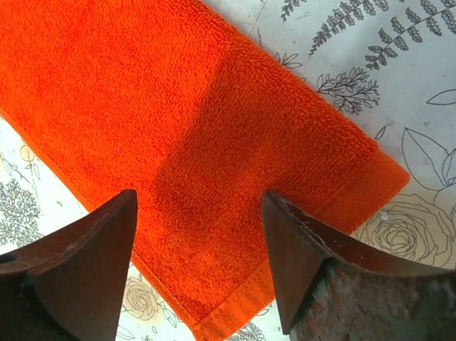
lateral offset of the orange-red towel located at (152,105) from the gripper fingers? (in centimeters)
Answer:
2.3cm to the left.
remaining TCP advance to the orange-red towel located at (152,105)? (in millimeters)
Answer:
Approx. 43mm.
